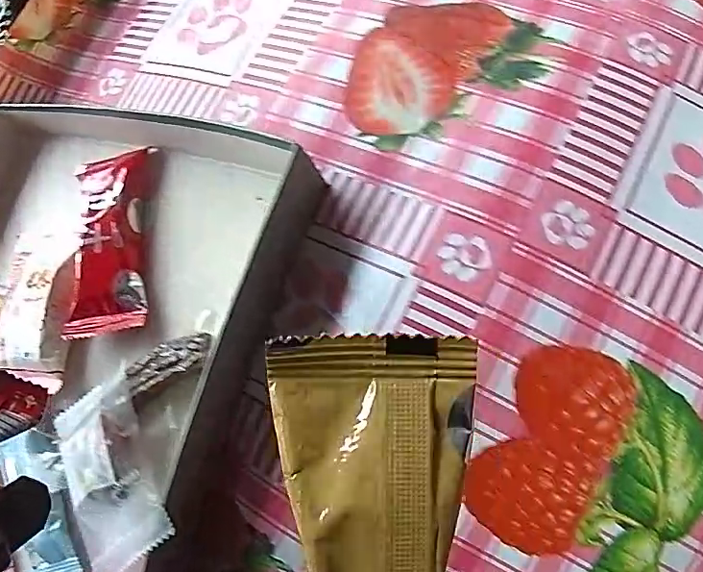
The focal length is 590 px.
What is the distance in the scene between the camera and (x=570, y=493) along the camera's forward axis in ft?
0.683

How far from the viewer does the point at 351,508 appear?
0.324 feet

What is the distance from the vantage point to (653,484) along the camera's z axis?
0.199 m

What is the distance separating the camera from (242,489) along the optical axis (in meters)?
0.246

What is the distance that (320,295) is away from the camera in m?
0.257

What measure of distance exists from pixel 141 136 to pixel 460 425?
24.5 cm

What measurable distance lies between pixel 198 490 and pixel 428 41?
237 mm

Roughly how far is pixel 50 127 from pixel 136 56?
6.8cm

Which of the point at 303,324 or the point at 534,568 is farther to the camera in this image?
the point at 303,324

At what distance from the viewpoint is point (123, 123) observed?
275 mm

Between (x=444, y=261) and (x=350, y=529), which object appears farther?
(x=444, y=261)

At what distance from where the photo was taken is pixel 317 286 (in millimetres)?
258

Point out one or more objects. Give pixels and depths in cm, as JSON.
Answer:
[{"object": "gold packet", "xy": [378, 513], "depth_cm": 9.8}]

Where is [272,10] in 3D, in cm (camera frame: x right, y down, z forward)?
(-4.4, -15.9, 30.9)

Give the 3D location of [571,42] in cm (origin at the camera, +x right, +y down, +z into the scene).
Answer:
(10.1, -12.2, 25.3)

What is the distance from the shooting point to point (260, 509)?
0.241 metres

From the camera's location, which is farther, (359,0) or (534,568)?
(359,0)

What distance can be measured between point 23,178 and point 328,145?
195 mm
